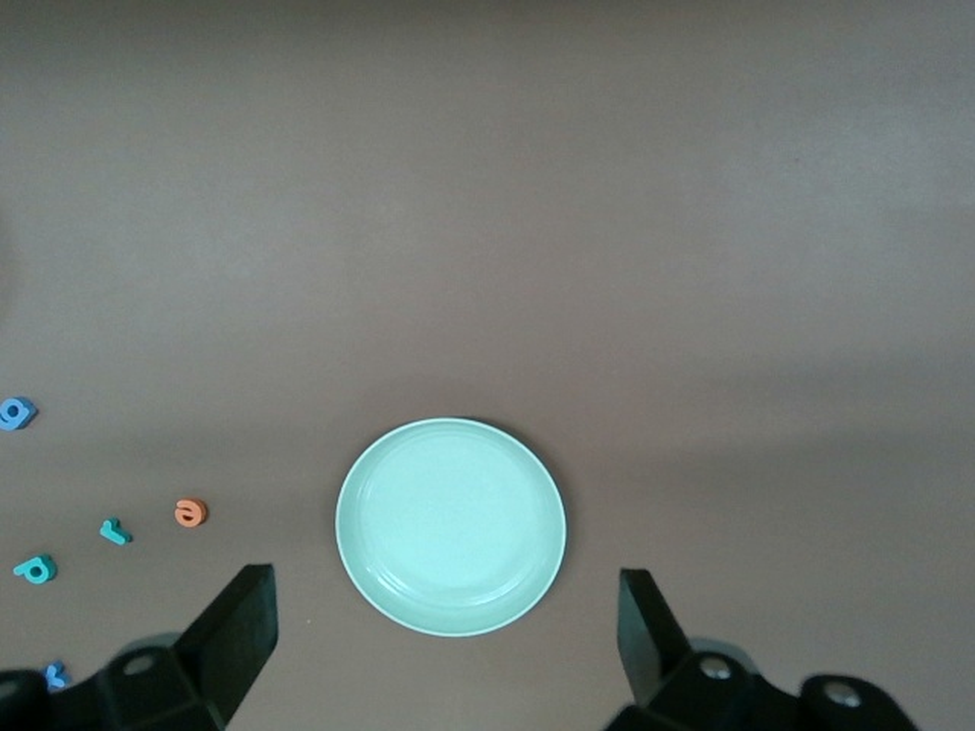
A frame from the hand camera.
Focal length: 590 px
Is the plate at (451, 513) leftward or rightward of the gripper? left
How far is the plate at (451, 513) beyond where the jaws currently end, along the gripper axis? about 35.0 centimeters
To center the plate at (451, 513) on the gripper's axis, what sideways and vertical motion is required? 2.1 centimeters left, 11.1 centimeters down
